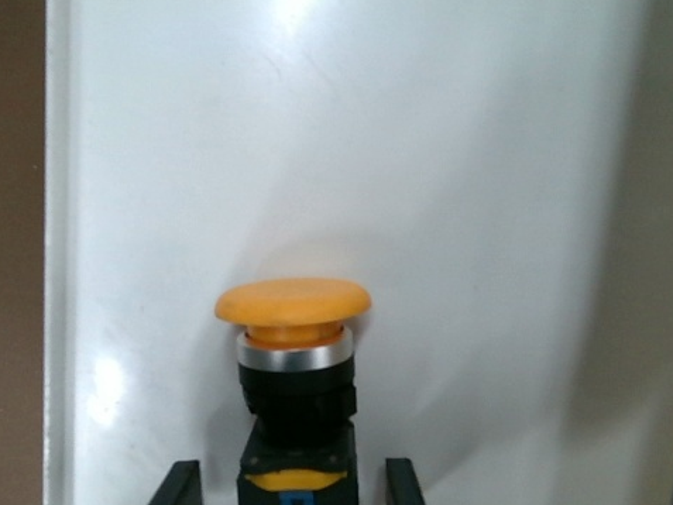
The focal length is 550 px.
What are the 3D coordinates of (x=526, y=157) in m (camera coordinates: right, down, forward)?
(0.058, -0.029, 0.170)

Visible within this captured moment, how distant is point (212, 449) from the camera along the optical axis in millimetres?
183

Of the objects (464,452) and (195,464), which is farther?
(464,452)

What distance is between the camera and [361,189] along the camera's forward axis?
0.171 m

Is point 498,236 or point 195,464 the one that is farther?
point 498,236

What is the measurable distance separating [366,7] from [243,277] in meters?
0.089

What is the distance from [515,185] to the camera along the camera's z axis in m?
0.171

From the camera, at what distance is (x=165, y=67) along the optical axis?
0.167 metres

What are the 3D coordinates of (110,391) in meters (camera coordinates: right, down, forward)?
(-0.077, 0.047, 0.181)

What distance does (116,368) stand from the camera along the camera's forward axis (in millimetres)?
180

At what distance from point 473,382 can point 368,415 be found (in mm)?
36

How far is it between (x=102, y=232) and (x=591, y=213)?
0.508 ft

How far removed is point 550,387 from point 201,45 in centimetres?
15.5

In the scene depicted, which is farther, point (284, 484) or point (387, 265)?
point (387, 265)

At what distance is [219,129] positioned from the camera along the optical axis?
169 millimetres

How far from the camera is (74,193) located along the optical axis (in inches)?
6.71

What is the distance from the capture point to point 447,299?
0.175m

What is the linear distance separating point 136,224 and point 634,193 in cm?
15.7

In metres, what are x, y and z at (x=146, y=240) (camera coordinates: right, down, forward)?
(-0.061, -0.004, 0.174)

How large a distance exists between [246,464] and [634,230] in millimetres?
138

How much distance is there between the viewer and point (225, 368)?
179mm
